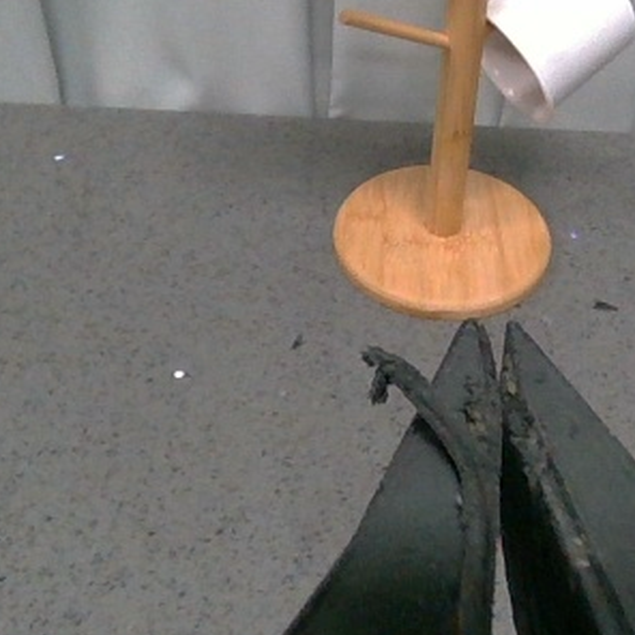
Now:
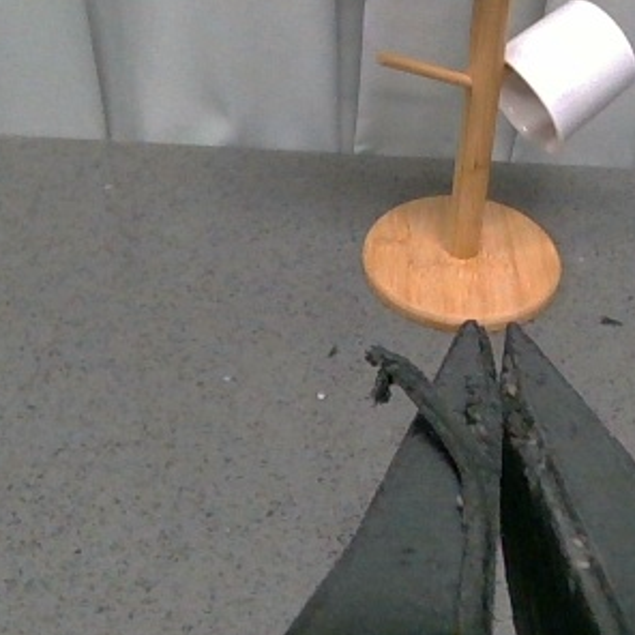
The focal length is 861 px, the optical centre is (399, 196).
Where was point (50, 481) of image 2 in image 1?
out of view
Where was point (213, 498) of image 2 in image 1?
[156, 514]
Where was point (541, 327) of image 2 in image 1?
[528, 312]
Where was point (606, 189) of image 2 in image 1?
[602, 157]
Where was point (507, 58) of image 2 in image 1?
[489, 15]
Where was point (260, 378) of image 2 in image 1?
[216, 374]
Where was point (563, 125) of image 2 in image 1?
[553, 89]
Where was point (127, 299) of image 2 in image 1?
[73, 284]
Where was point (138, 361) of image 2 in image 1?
[81, 355]
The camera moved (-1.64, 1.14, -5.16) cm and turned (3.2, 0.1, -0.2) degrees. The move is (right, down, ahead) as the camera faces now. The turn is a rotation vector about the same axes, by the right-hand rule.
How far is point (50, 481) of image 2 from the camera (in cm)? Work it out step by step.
Same point in image 1: out of view, so can't triangulate
Estimated depth ≈ 41.2 cm
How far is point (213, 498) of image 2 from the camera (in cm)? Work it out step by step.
Same point in image 1: (156, 514)
Lens distortion: small
Without the rotation = (156, 514) rotated by (-3.2, -0.1, 0.2) degrees = (148, 569)
Parallax in y = 569 − 498 = 71 px
Pixels from centre = 569 − 196 = 373 px
Depth = (focal length × move down − pixels from centre × move ahead) ÷ parallax = (861 × 1.14 − 373 × (-5.16)) ÷ 71 = (981.54 − (-1924.68)) ÷ 71 = 2906.22 ÷ 71 = 40.9 cm
